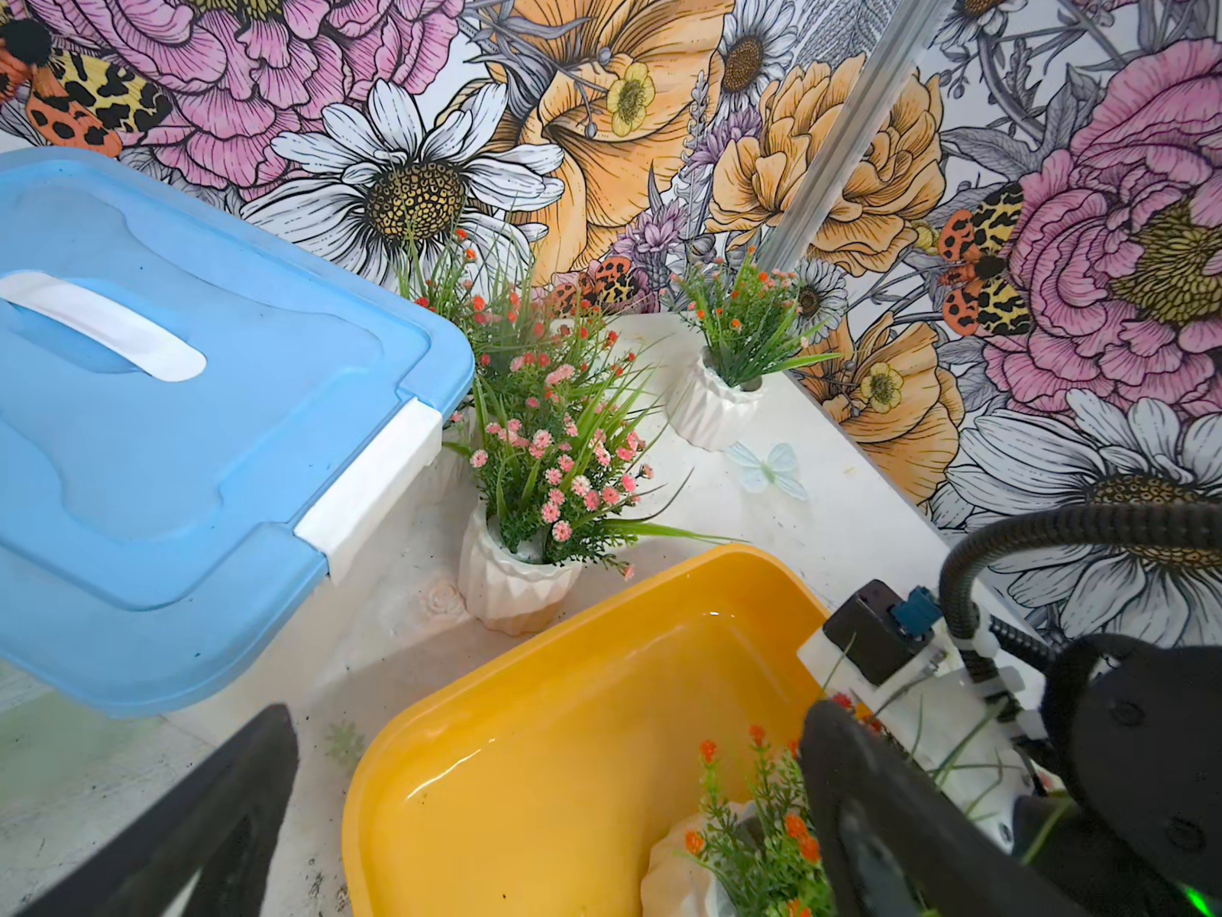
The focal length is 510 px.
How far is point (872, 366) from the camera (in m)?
0.73
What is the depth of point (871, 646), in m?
0.23
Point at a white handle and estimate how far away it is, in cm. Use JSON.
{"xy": [90, 313], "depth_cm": 25.8}
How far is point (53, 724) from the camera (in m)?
0.29
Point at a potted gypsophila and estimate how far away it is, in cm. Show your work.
Position in the image: (741, 310)
Edges: (692, 274), (760, 398)
Size in pixels = sqrt((760 - 692)**2 + (398 - 274)**2) = 141 px
True size ~ 14.9 cm
Distance = focal length * true size / size in pixels = 510 * 14.9 / 141 = 53.9 cm
